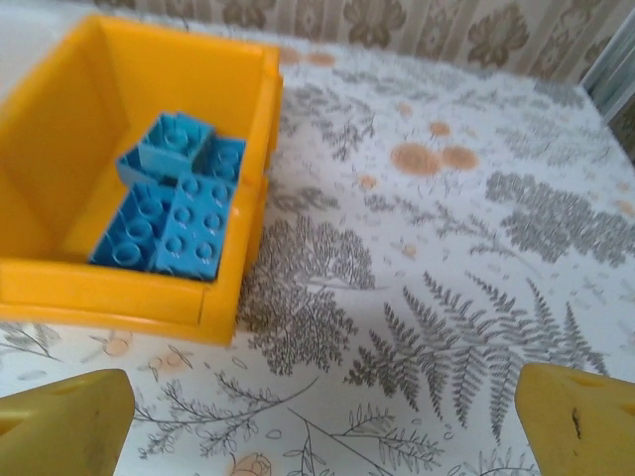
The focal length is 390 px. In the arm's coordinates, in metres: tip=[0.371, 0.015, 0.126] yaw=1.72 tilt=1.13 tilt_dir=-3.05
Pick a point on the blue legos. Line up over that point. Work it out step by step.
Blue legos: pixel (170, 223)
Spot straight below the gripper: (293, 465)
Error right in the picture ≈ -0.071 m
Error up in the picture ≈ 0.104 m
Picture right, in the arm's axes = (cos(yaw), sin(yaw)) = (cos(1.72), sin(1.72)) = (-0.149, 0.989)
Picture up, in the arm's axes = (-sin(yaw), cos(yaw)) = (-0.989, -0.149)
Move = error right × picture right + error up × picture up = -0.071 × (-0.149, 0.989) + 0.104 × (-0.989, -0.149) = (-0.092, -0.086) m
Target = tip + move = (0.371, 0.015) + (-0.092, -0.086) = (0.279, -0.071) m
Distance to move = √((-0.092)² + (-0.086)²) = 0.126 m
Already lined up (within 0.02 m)? 0.126 ≥ 0.02, so no
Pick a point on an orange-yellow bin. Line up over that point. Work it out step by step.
Orange-yellow bin: pixel (110, 298)
Spot straight below the gripper: (293, 465)
Error right in the picture ≈ -0.087 m
Error up in the picture ≈ 0.056 m
Picture right, in the arm's axes = (cos(yaw), sin(yaw)) = (cos(1.72), sin(1.72)) = (-0.149, 0.989)
Picture up, in the arm's axes = (-sin(yaw), cos(yaw)) = (-0.989, -0.149)
Move = error right × picture right + error up × picture up = -0.087 × (-0.149, 0.989) + 0.056 × (-0.989, -0.149) = (-0.042, -0.094) m
Target = tip + move = (0.371, 0.015) + (-0.042, -0.094) = (0.329, -0.079) m
Distance to move = √((-0.042)² + (-0.094)²) = 0.103 m
Already lined up (within 0.02 m)? 0.103 ≥ 0.02, so no
